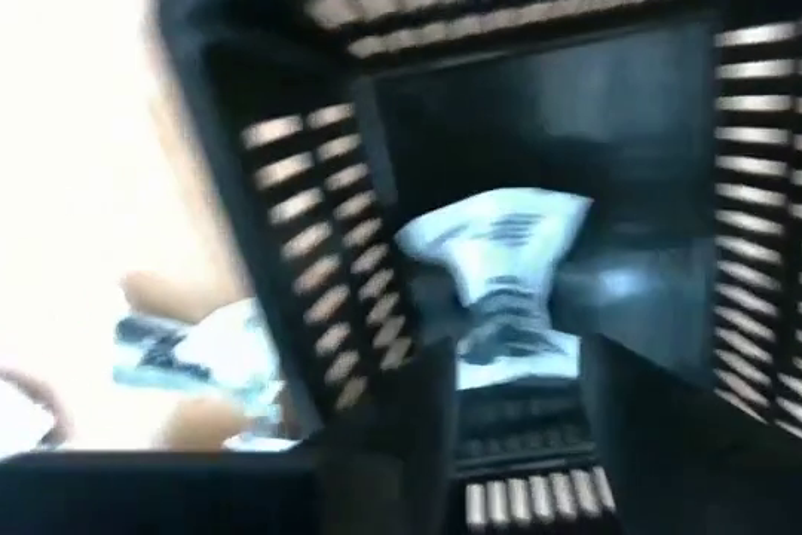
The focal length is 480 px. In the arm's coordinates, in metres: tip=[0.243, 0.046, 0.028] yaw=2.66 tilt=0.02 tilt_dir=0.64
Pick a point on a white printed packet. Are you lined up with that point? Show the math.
White printed packet: at (492, 275)
Where the gripper would land: (512, 304)
Gap right in the picture ≈ -0.005 m
Gap up in the picture ≈ 0.008 m
Picture right, in the arm's axes = (cos(yaw), sin(yaw)) = (cos(2.66), sin(2.66)) = (-0.886, 0.463)
Picture up, in the arm's axes = (-sin(yaw), cos(yaw)) = (-0.463, -0.886)
Move = gap right × picture right + gap up × picture up = -0.005 × (-0.886, 0.463) + 0.008 × (-0.463, -0.886) = (0.001, -0.009) m
New position = tip + move = (0.243, 0.046) + (0.001, -0.009) = (0.244, 0.037) m
Distance to move = √(0.001² + (-0.009)²) = 0.009 m
Lined up (within 0.02 m)? 0.009 < 0.02, so yes
